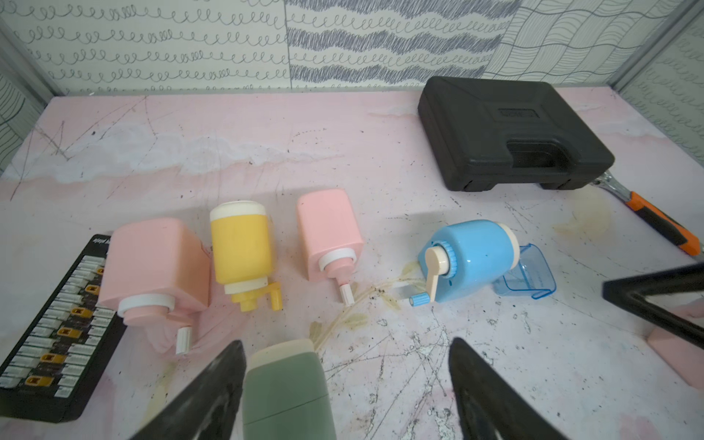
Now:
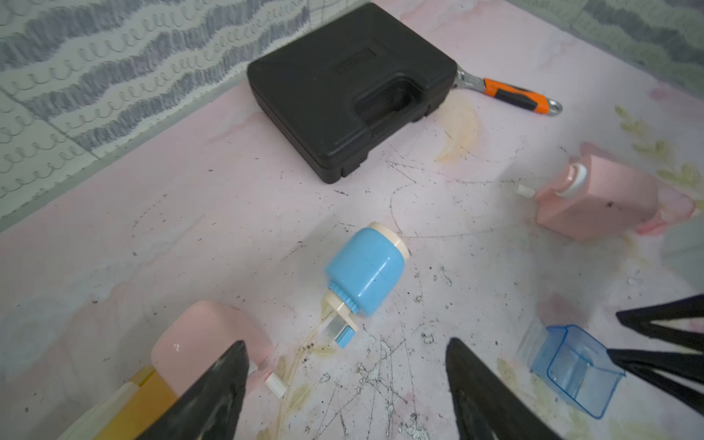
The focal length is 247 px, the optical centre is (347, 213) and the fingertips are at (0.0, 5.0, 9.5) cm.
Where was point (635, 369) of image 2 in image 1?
out of view
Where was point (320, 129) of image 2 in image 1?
[472, 140]
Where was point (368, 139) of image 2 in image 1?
[508, 170]
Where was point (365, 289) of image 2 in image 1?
[474, 259]
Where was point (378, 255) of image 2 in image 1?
[495, 241]
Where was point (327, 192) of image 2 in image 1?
[444, 195]
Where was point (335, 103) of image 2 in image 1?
[491, 131]
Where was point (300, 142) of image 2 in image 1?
[447, 144]
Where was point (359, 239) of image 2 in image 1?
[482, 223]
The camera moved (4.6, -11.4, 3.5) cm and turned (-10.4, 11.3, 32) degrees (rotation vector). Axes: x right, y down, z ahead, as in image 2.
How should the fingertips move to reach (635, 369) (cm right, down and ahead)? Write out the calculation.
Same point in image 1: out of view, so can't triangulate
Depth by eye ≈ 18.8 cm
Right of the camera ≈ 22.0 cm
Down from the camera ≈ 11.1 cm
Offset = (right, down, depth) - fingertips = (22.0, 11.1, 18.8) - (0.0, 5.0, 9.5) = (22.0, 6.1, 9.3) cm
Would the fingertips close on that exact spot? no
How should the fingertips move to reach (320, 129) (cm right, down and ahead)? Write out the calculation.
Same point in image 1: (472, 140)
Lens distortion: small
With the camera's turn undone = (472, 140) rotated by (10.4, -11.3, -32) degrees = (356, 51)
Shift in y = 51 - 129 = -78 px
Pixels from centre = 51 - 213 = -162 px
Depth = (focal length · move down - pixels from centre · move ahead) / shift = (247 · (-11.4) - (-162) · 3.5) / (-78) = (-2815.8 - (-567)) / (-78) = -2248.8 / (-78) = 28.8 cm
Right of the camera ≈ -3.1 cm
Down from the camera ≈ -9.2 cm
Offset = (right, down, depth) - fingertips = (-3.1, -9.2, 28.8) - (0.0, 5.0, 9.5) = (-3.1, -14.2, 19.3) cm
Would the fingertips close on that exact spot? no
